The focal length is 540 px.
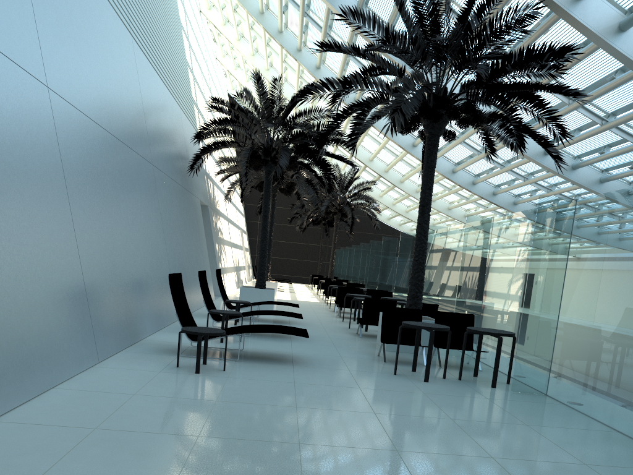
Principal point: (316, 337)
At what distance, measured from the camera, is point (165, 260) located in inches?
442

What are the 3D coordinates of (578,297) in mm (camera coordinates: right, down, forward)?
(3322, -508, 6840)

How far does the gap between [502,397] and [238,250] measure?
24.7 meters

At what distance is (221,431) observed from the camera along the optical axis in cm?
456

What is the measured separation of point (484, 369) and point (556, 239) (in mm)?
2719

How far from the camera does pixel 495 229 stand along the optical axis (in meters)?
9.77

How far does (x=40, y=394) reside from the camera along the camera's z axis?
5141 millimetres

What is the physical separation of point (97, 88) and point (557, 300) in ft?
24.2

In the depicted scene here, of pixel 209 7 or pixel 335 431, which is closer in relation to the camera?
pixel 335 431

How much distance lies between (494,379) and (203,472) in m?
5.11

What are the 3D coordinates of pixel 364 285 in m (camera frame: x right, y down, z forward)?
(1.98, -2.17, 22.28)

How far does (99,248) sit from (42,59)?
2288 mm

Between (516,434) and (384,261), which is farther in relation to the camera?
(384,261)

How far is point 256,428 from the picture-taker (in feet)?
15.5

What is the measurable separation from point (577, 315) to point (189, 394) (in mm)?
4862

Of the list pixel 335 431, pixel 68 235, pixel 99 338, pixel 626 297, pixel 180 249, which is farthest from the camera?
pixel 180 249

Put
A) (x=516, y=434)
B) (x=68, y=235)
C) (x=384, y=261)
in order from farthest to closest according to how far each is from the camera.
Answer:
(x=384, y=261)
(x=68, y=235)
(x=516, y=434)

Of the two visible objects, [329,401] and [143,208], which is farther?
[143,208]

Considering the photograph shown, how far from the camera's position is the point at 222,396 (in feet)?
18.7

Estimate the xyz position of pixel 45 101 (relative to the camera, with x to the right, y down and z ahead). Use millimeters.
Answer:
(-3086, -2687, 6136)

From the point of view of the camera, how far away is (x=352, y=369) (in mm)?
7942

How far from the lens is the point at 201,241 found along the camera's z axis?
54.3ft

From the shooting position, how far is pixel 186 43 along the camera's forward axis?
63.1 ft
